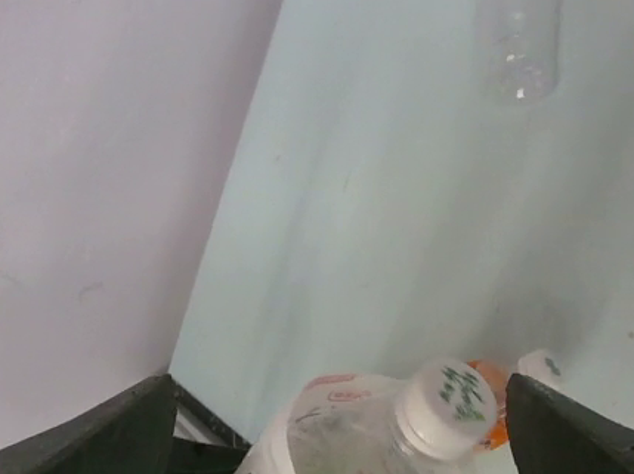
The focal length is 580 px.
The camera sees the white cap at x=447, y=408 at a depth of 19.2 cm.
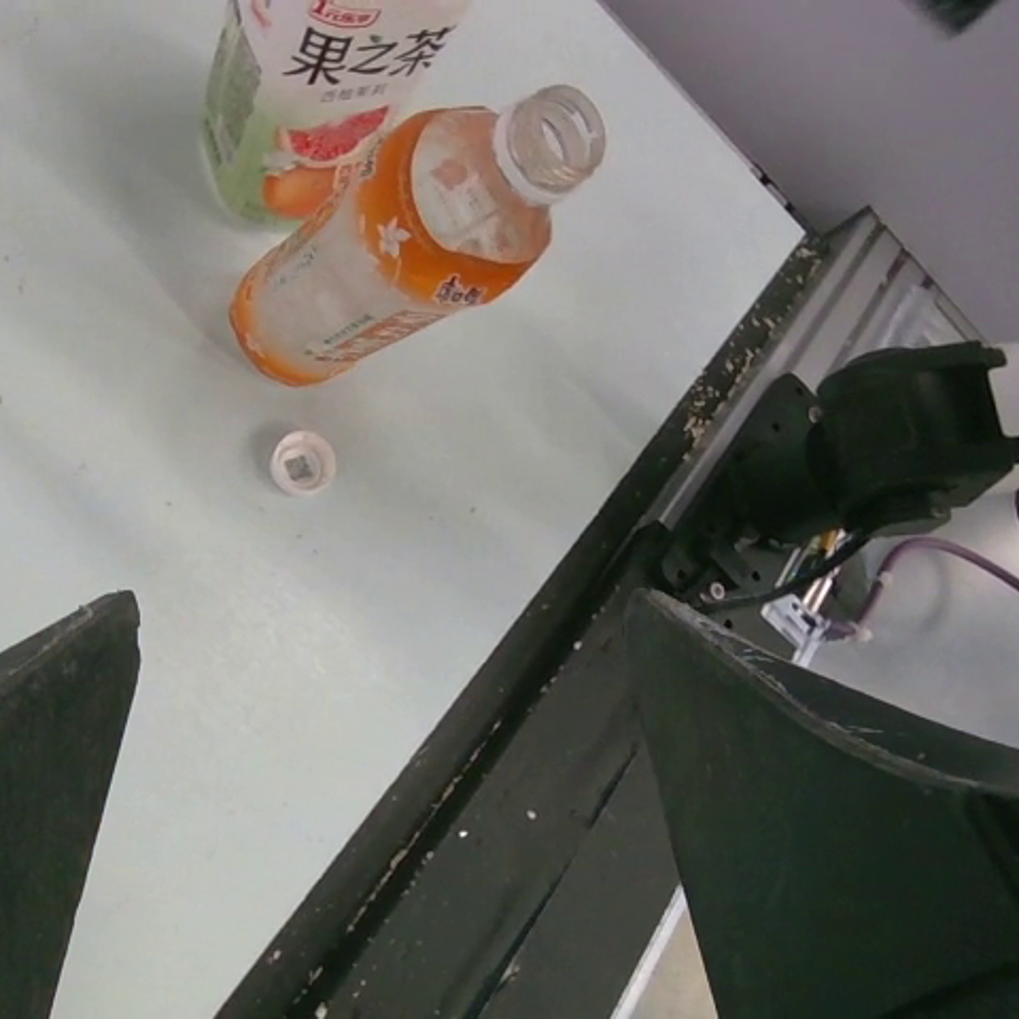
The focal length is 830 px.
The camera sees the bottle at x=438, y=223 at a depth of 26.8 cm.
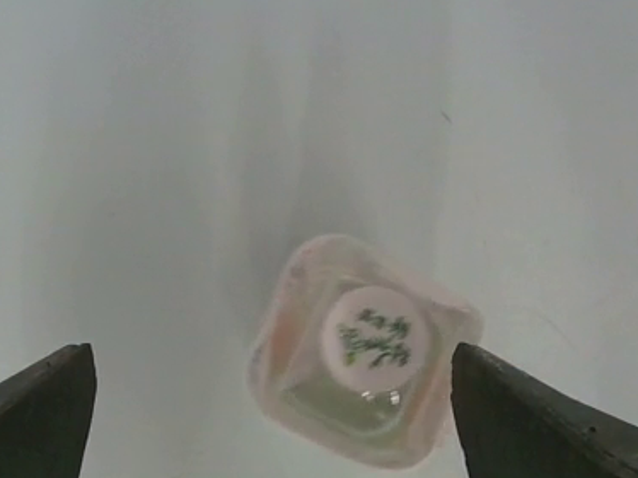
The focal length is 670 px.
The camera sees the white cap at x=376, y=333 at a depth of 18.7 cm.
